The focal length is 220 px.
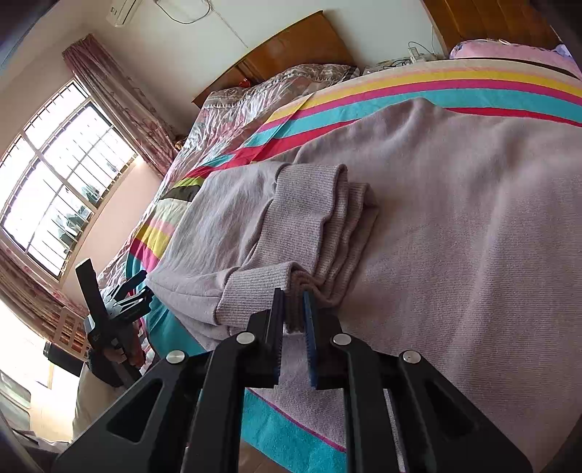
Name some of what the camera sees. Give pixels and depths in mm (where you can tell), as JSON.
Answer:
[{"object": "window", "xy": [55, 182]}, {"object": "pants", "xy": [473, 218], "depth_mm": 105}]

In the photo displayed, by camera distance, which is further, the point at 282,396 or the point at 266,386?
the point at 282,396

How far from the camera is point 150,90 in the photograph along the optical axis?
1.710 meters

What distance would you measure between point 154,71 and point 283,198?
2586 mm

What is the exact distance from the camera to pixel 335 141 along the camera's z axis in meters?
0.224

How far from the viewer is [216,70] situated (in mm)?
1427

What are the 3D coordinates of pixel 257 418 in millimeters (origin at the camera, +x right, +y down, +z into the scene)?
(-25, 124, 120)

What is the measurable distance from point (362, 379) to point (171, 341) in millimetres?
250

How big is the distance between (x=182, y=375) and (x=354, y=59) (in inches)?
65.08

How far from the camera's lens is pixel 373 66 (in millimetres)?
994

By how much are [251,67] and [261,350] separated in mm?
1865

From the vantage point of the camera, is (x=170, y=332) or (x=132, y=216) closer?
(x=170, y=332)

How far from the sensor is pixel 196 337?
182mm

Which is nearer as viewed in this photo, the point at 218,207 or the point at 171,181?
the point at 218,207

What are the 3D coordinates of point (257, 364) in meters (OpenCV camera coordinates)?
(-0.013, 0.043, 0.070)

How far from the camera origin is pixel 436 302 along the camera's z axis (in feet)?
0.321

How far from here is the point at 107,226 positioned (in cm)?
160.2

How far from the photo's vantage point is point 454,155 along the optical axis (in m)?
0.133
